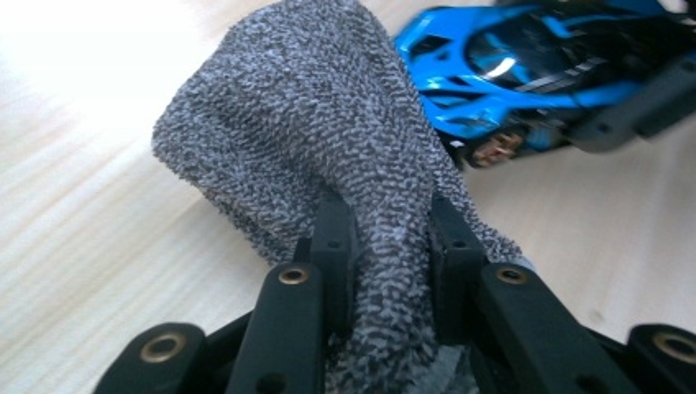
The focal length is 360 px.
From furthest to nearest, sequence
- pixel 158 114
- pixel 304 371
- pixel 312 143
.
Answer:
pixel 158 114 > pixel 312 143 > pixel 304 371

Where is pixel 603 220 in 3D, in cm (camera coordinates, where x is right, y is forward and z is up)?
(12.7, 17.6, -1.2)

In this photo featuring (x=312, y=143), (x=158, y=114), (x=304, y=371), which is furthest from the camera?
(x=158, y=114)

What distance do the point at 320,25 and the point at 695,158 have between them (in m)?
0.230

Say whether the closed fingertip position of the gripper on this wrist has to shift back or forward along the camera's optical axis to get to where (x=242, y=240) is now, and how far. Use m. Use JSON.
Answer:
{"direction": "forward", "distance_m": 0.041}

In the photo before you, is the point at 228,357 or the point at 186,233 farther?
the point at 186,233

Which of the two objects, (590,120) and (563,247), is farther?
(563,247)

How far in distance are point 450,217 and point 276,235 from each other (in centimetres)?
4.8

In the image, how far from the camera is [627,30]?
0.131 meters

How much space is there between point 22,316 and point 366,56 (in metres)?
0.156

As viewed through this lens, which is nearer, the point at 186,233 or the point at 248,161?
the point at 248,161

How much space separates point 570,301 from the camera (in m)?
0.154

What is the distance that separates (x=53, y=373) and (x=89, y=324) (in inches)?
0.69

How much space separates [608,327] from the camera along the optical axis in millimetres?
149

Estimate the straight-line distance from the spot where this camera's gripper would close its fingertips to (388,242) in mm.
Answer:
33

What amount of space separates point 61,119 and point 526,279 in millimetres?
217

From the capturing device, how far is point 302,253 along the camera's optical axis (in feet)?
0.277

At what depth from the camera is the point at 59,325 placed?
13.2 centimetres

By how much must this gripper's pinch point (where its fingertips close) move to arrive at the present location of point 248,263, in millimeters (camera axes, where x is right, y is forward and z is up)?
(-51, 36, -20)

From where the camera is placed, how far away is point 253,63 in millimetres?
97

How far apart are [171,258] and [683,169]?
0.269m

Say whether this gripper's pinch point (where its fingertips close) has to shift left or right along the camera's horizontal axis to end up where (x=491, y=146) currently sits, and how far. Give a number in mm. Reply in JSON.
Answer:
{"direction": "right", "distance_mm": 39}

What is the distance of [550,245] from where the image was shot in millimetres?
166

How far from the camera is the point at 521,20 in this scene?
139 mm

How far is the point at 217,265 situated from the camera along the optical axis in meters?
0.148

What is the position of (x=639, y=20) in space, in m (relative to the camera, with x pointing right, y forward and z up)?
(0.109, 0.132, 0.066)

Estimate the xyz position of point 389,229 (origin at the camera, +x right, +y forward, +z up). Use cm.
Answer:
(1.0, 8.2, -0.7)
